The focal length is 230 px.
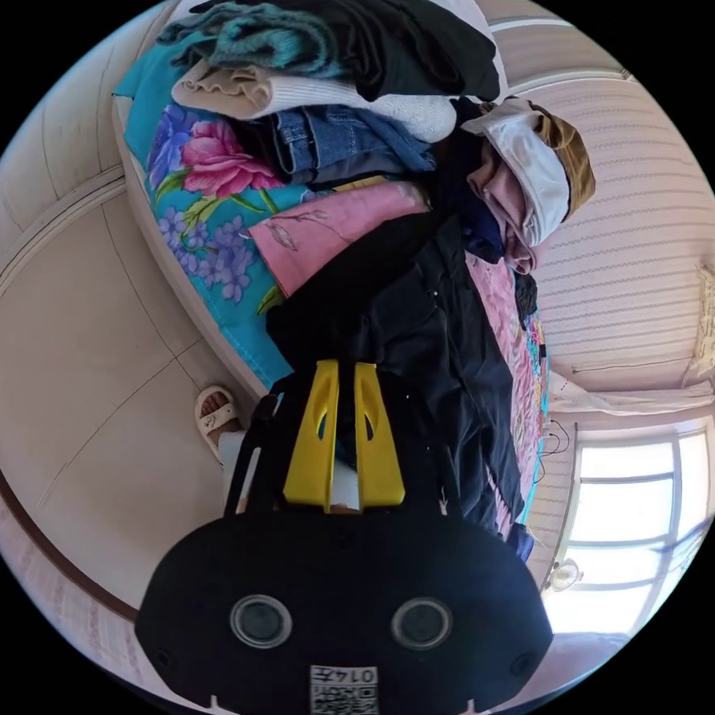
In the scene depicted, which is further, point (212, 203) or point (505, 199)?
point (505, 199)

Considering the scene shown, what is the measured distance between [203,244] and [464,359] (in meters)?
0.37

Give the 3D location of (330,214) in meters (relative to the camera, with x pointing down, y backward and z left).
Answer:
(-0.151, -0.211, 0.027)

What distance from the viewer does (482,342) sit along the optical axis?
1.195 ft

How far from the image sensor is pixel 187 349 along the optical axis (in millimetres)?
613

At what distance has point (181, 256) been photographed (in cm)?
19.0

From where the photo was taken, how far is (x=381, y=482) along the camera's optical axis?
0.07 meters

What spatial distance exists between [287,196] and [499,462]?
28.78 inches

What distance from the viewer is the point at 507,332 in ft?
2.11

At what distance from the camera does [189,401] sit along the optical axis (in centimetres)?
60.5

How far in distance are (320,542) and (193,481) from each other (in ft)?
2.77

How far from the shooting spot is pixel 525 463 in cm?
85.7

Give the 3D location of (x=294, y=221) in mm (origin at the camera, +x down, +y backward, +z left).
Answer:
(-131, -189, 60)

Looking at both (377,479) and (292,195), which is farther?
(292,195)

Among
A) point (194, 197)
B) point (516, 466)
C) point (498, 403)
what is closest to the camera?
point (194, 197)

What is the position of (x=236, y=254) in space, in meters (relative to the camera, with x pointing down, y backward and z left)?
(-0.103, -0.193, 0.121)

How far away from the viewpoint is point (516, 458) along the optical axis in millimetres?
664

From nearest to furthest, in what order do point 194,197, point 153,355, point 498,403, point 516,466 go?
point 194,197 → point 498,403 → point 153,355 → point 516,466

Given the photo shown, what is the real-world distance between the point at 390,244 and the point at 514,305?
2.504ft

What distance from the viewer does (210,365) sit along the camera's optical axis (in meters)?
0.66

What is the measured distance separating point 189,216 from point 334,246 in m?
0.17

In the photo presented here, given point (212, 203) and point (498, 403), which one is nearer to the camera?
point (212, 203)

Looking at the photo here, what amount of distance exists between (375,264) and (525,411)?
997mm
